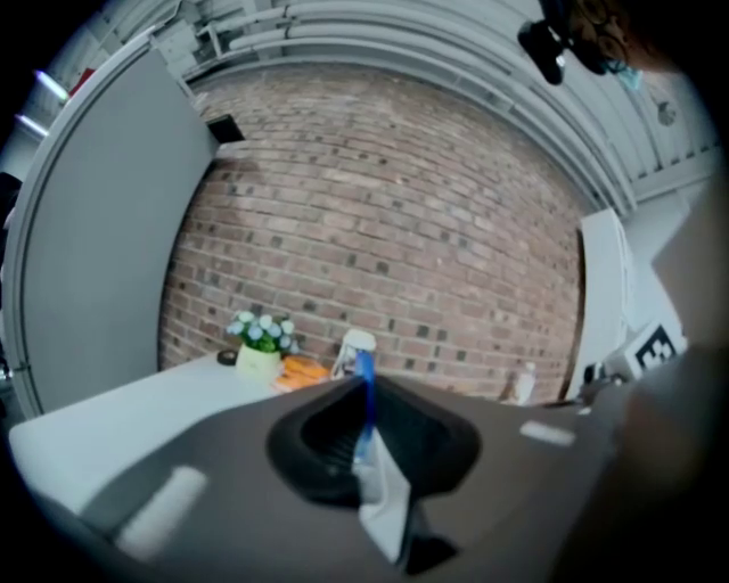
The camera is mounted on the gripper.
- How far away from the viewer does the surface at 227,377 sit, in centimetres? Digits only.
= 33.7
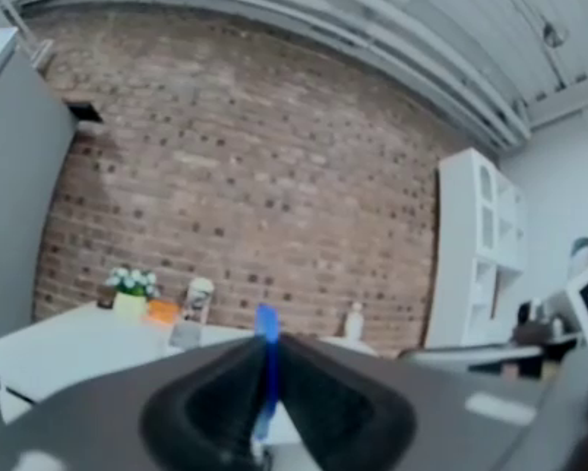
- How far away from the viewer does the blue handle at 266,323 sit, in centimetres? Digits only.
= 12.2
